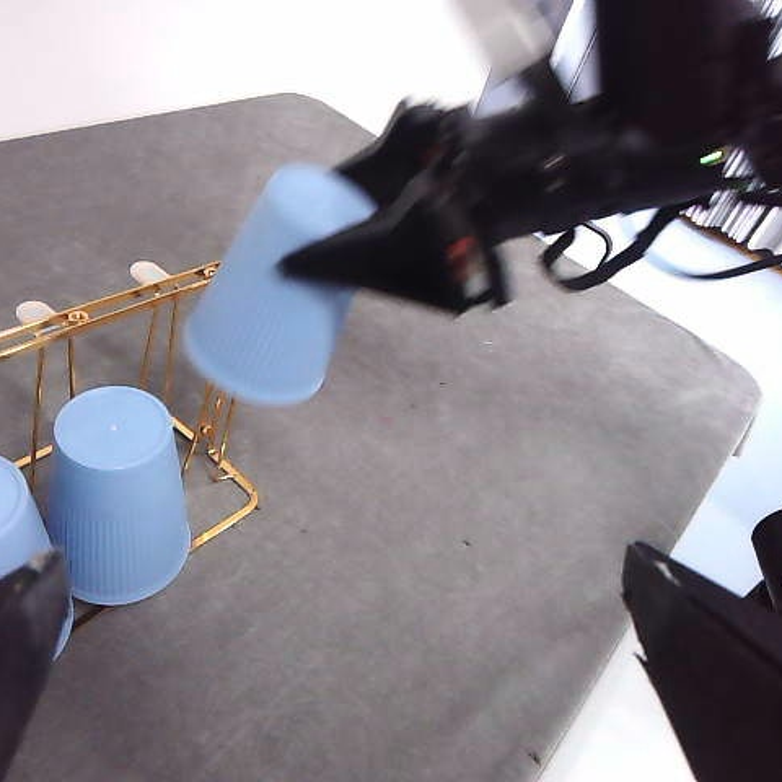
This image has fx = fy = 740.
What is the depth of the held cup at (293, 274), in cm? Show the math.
Physical size ≈ 11.9 cm
Endpoints: (232, 397), (342, 178)
Apparent size = sqrt((342 - 232)^2 + (397 - 178)^2) = 245 px
Distance = focal length * physical size / apparent size = 740 * 11.9 / 245 = 35.9 cm
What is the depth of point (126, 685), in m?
0.431
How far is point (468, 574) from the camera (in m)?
0.560
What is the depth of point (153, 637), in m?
0.457
